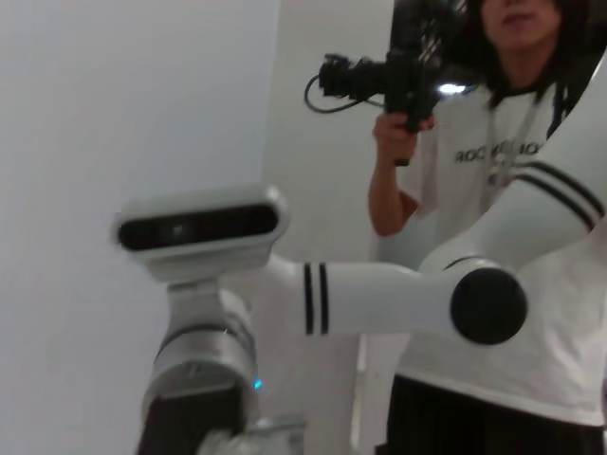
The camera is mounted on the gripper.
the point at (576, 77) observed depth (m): 0.931
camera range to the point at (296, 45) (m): 1.863
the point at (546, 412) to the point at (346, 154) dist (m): 1.076
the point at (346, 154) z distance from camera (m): 1.784
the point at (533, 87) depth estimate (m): 0.979
